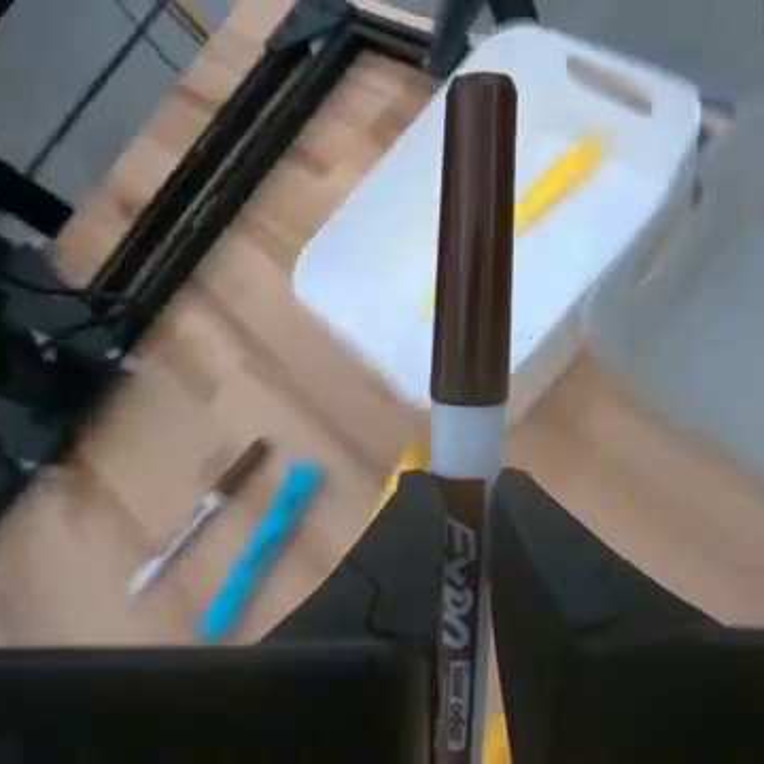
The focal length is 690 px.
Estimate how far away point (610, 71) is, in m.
0.348
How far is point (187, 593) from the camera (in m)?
0.445
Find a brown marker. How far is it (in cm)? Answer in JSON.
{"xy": [470, 363], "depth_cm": 10.0}
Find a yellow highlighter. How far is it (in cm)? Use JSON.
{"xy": [574, 166], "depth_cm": 41.1}
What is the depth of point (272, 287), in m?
0.502
